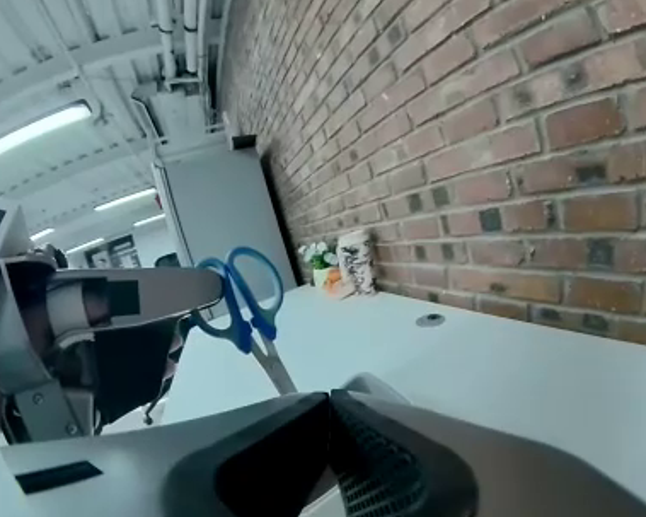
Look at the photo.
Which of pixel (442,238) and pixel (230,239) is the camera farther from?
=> Pixel (230,239)
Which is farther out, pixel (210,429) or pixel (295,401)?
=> Pixel (295,401)
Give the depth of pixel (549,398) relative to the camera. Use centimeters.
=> 20.1 centimetres
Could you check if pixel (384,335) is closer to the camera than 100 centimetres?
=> Yes
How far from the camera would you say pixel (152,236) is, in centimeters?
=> 423.4 centimetres
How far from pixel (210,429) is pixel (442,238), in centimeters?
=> 53.4 centimetres
